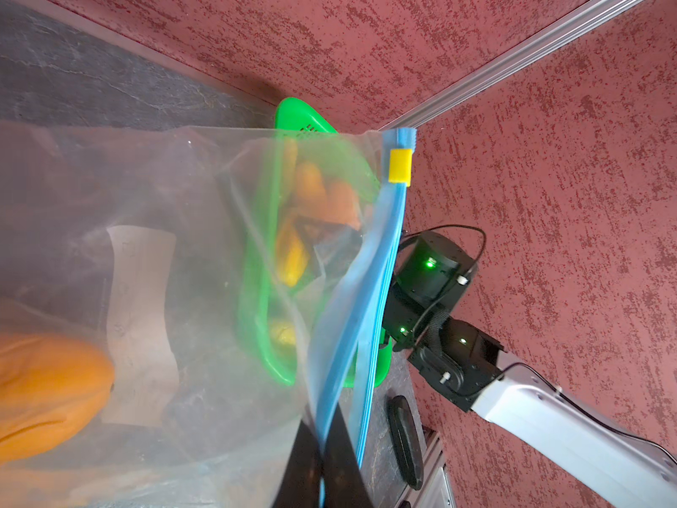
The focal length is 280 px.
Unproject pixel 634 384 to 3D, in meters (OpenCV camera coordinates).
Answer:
(0.520, 0.215, 0.538)

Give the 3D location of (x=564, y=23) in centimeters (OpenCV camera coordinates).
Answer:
(41.1, -39.5, 54.4)

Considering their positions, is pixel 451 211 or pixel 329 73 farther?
pixel 451 211

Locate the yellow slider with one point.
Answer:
[400,164]

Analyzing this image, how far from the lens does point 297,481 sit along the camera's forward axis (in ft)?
0.210

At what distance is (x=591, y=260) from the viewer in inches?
22.13

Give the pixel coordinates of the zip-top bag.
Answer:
[182,211]

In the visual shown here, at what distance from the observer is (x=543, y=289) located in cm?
60.4

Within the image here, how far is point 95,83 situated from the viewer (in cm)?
29.1

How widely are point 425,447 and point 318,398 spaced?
29.38 inches

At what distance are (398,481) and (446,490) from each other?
0.755 ft

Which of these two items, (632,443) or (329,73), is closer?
(632,443)

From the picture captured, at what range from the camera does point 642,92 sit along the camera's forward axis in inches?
20.27

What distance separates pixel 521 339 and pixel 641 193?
31.8 centimetres

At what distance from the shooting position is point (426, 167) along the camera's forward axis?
727mm

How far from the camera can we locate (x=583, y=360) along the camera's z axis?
57.5cm

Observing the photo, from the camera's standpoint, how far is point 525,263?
2.033 feet

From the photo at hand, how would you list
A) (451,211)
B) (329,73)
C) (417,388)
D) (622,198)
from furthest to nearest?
1. (417,388)
2. (451,211)
3. (622,198)
4. (329,73)

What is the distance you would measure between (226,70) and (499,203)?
58.9cm
